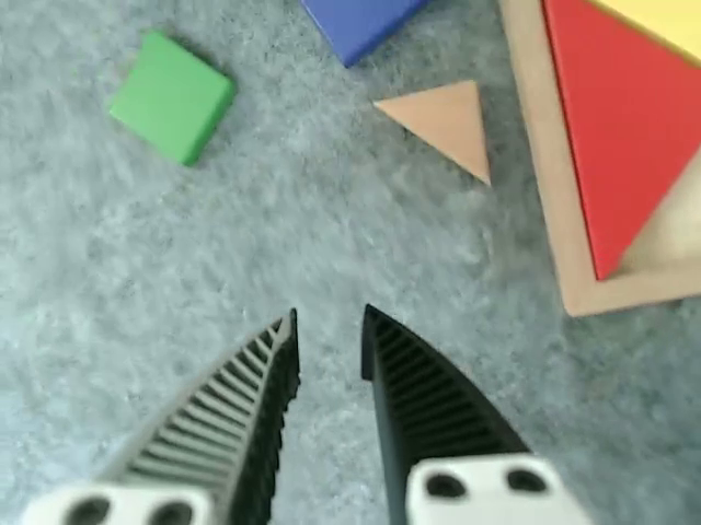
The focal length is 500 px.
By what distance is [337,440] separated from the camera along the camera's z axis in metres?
0.194

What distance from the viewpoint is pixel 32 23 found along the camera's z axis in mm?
184

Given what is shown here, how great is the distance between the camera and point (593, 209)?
15.3 cm

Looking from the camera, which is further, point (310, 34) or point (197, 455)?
point (310, 34)

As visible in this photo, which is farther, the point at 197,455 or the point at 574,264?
the point at 574,264

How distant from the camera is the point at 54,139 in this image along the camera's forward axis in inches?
7.51

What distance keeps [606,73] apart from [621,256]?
55mm

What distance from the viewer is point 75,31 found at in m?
0.184

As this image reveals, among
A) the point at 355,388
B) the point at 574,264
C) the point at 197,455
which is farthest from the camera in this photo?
the point at 355,388

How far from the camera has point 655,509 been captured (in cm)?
18.2

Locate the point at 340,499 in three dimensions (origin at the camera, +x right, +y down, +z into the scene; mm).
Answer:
(-1, 94, 197)

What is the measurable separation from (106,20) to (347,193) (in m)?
0.108

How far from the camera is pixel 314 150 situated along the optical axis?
0.180m

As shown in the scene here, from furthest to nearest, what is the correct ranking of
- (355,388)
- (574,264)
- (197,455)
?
(355,388), (574,264), (197,455)

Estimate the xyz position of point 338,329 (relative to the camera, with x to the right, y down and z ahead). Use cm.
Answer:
(-0.1, 2.6, 18.7)

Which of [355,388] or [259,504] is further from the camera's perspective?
[355,388]

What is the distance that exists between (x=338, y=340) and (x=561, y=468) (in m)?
0.093

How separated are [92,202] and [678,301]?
0.211 meters

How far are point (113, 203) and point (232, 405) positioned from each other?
0.431 ft

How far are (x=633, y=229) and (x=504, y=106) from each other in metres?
0.056

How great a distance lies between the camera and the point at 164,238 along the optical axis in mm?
196

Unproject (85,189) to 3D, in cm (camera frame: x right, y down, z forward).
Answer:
(-9.9, -2.8, 19.3)

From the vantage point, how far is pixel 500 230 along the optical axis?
0.170 m
